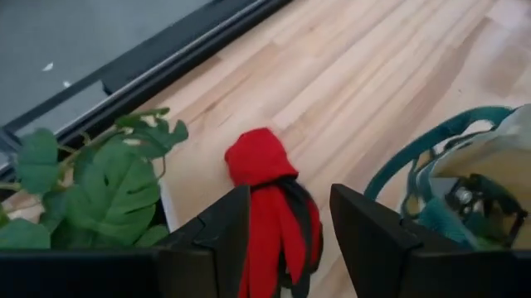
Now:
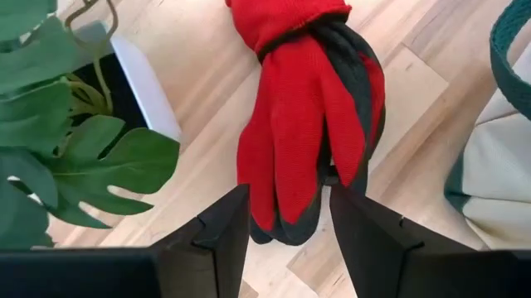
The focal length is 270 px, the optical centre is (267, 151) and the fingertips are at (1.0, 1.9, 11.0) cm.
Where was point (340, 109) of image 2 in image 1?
[289, 233]
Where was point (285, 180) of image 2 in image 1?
[254, 278]
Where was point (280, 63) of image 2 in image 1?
[255, 200]
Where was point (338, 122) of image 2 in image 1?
[288, 241]
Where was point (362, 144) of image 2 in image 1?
[305, 257]
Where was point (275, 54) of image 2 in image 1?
[254, 194]
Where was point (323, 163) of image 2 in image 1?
[281, 271]
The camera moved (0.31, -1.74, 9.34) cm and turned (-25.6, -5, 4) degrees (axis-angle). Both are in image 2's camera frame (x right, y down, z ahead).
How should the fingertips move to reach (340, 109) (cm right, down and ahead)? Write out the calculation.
Same point in image 1: (289, 233)
Lens distortion: small
With the camera's turn undone = (289, 233) rotated by (25.6, 5, -4) degrees = (314, 107)
Disparity in x = 314 − 340 = -26 px
Pixels from centre = 314 − 267 = 47 px
Depth = (focal length × move right − pixels from centre × move ahead) ÷ disparity = (270 × 0.31 − 47 × 9.34) ÷ (-26) = (83.7 − 438.98) ÷ (-26) = -355.28 ÷ (-26) = 13.7 cm
Right of the camera = (x − centre x) × depth ÷ focal length = (340 − 267) × 13.7 ÷ 270 = 3.7 cm
Down from the camera = (y − centre y) × depth ÷ focal length = (109 − 151) × 13.7 ÷ 270 = -2.1 cm
From the fingertips = (right, down, depth) − fingertips = (3.7, -2.1, 13.7) − (1.0, 1.9, 11.0) = (2.7, -4.0, 2.7) cm
If I closed now, would that point be between the fingertips? no
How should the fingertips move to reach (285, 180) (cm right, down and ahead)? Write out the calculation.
Same point in image 1: (254, 278)
Lens distortion: small, but the shift is too small to rely on once the turn is undone
Depth by eye ≈ 13.7 cm
Right of the camera = (x − centre x) × depth ÷ focal length = (285 − 267) × 13.7 ÷ 270 = 0.9 cm
Down from the camera = (y − centre y) × depth ÷ focal length = (180 − 151) × 13.7 ÷ 270 = 1.5 cm
From the fingertips = (right, down, depth) − fingertips = (0.9, 1.5, 13.7) − (1.0, 1.9, 11.0) = (-0.1, -0.4, 2.7) cm
If I closed now, would that point be between the fingertips? no
